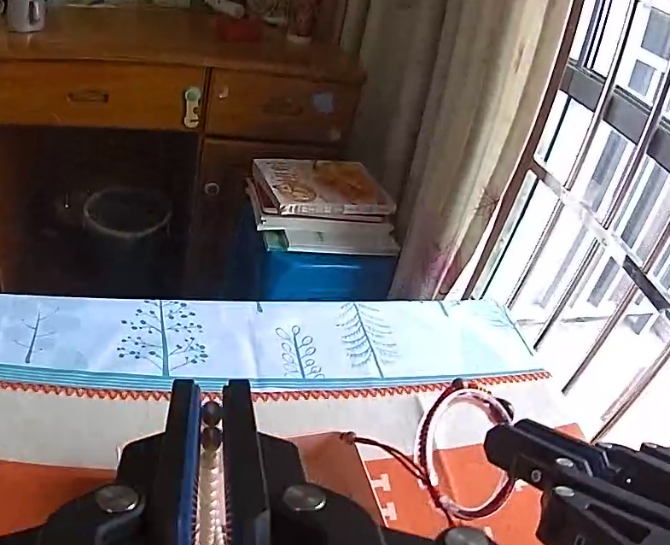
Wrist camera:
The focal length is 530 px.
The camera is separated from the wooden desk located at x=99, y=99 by 968 millimetres.
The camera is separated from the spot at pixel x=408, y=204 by 1029 millimetres.
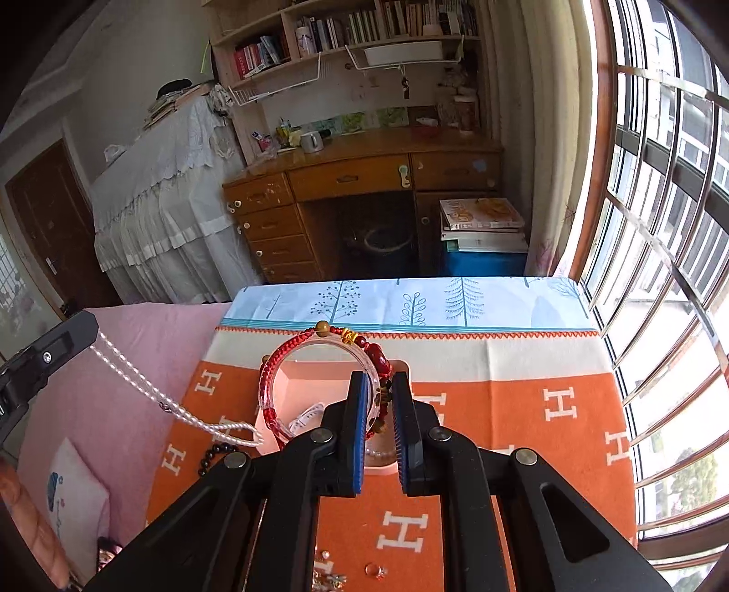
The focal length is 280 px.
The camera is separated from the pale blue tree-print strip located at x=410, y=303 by 446 millimetres.
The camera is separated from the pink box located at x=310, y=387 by 365 millimetres.
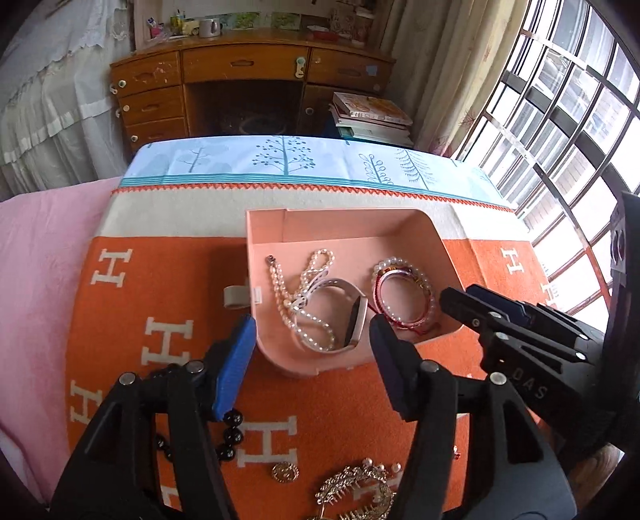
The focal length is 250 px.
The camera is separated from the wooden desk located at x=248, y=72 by 740 millimetres.
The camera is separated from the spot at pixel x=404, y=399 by 66 millimetres.
